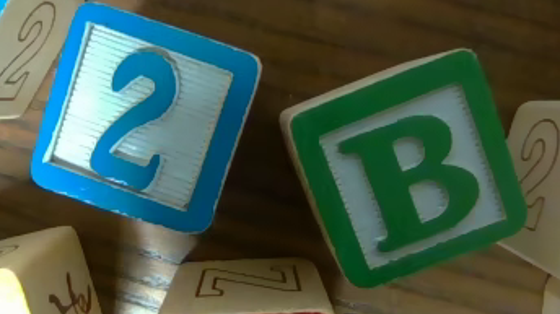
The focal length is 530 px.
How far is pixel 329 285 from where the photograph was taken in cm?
11.6

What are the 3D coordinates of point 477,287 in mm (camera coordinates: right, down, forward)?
(43, 29, 118)

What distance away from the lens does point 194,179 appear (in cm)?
8.2

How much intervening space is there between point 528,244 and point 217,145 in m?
0.059

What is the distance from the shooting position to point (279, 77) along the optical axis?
111 millimetres

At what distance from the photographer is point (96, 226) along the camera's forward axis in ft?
0.366

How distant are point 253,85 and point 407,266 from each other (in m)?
0.037

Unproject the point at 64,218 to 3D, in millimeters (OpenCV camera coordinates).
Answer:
(-47, 13, 111)

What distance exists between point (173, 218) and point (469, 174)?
0.153 ft

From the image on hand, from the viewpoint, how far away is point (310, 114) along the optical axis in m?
0.082

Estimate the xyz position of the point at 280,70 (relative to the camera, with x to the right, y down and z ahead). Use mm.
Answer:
(0, -18, 111)

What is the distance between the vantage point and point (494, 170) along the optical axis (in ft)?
0.277

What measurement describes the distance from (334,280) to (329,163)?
0.043 metres

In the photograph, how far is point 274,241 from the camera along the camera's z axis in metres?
0.114

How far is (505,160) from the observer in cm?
8.5

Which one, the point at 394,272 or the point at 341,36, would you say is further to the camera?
the point at 341,36

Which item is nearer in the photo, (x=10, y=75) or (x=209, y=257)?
(x=10, y=75)

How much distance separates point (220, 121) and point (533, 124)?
2.46 inches

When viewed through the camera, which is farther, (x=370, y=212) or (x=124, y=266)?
(x=124, y=266)

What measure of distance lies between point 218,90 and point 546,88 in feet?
0.239

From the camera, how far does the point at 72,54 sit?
7.9 centimetres
